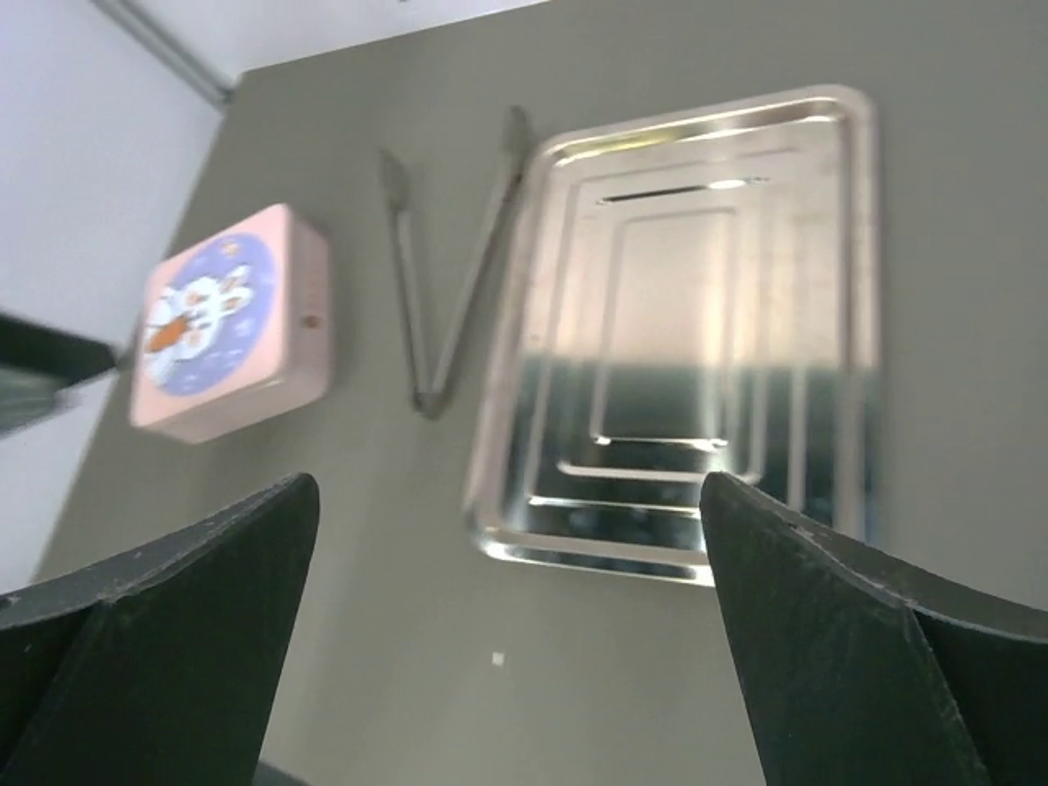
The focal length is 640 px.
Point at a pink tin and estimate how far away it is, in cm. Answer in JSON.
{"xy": [234, 343], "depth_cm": 54.9}
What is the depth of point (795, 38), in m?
0.487
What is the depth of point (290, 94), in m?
0.763
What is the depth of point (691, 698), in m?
0.364
